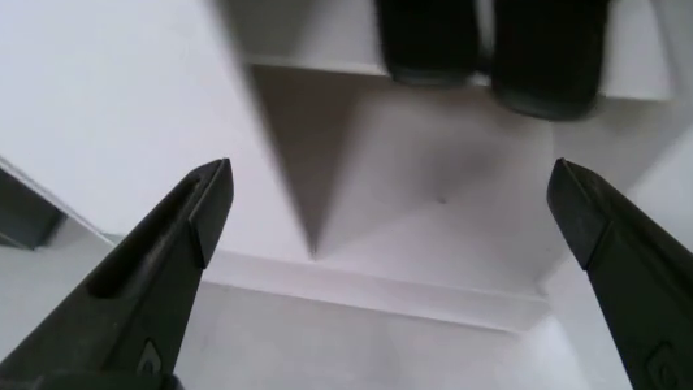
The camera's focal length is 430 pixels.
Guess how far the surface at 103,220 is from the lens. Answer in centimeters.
42.0 centimeters from the camera.

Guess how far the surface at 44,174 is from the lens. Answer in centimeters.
35.2 centimeters from the camera.

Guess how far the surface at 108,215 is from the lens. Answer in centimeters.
40.7 centimeters from the camera.

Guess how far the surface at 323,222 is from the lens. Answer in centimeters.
40.0 centimeters from the camera.

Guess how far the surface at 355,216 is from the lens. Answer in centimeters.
40.2 centimeters from the camera.

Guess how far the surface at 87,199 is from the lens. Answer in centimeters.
38.5 centimeters from the camera.

